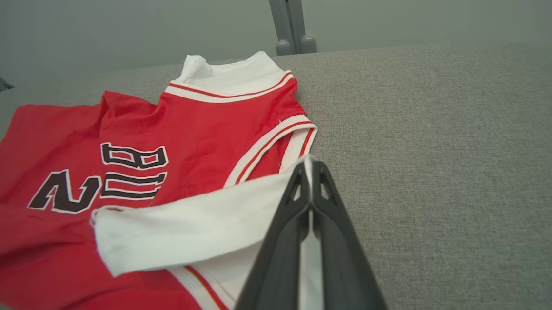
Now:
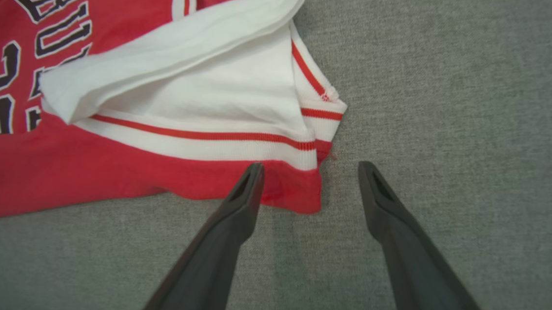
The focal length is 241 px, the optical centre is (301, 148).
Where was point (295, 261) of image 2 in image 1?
out of view
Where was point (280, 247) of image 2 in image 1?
out of view
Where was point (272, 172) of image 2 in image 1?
out of view
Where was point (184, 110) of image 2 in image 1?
out of view
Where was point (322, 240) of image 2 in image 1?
out of view
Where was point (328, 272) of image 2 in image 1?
out of view
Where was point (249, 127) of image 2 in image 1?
out of view
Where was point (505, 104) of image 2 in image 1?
out of view
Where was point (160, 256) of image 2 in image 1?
out of view
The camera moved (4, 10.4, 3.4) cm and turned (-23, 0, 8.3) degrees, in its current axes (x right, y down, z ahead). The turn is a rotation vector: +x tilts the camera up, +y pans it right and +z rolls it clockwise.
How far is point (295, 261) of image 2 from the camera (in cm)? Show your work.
Match in image 1: out of view, so can't triangulate
Depth by eye ≈ 11.8 cm
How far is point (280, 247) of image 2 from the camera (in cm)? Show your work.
Match in image 1: out of view, so can't triangulate
Depth by eye ≈ 11.9 cm
